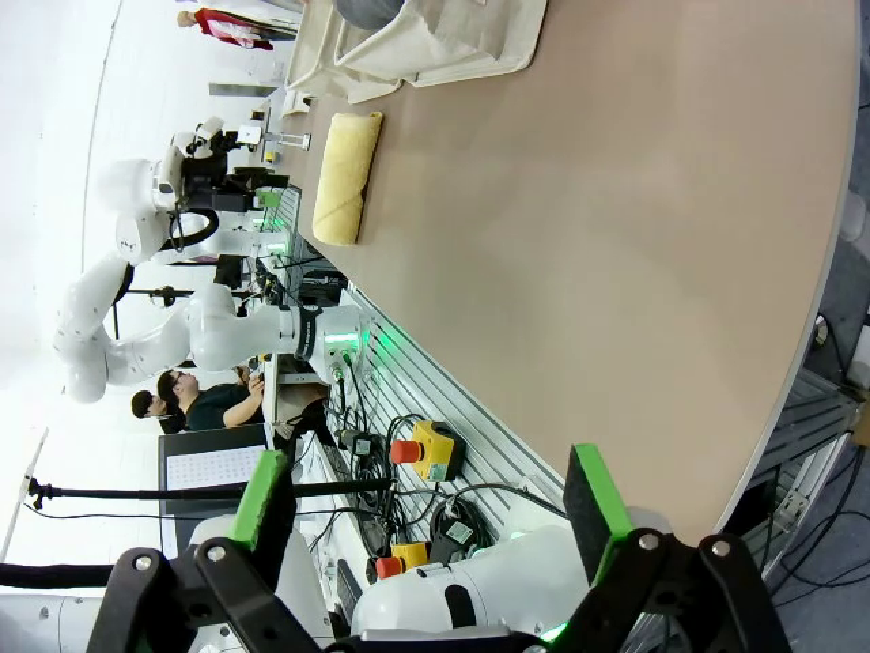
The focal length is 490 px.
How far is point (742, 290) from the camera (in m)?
0.237
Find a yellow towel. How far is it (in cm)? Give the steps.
Position in the image: (350, 178)
Endpoints: (320, 171), (367, 181)
Span in pixels = √((367 - 320)² + (181 - 171)²) = 48 px
True span ≈ 7.7 cm
Depth = focal length × true span / span in pixels = 490 × 7.7 / 48 = 78.6 cm
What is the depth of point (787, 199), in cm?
20.9
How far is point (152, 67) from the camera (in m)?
4.188
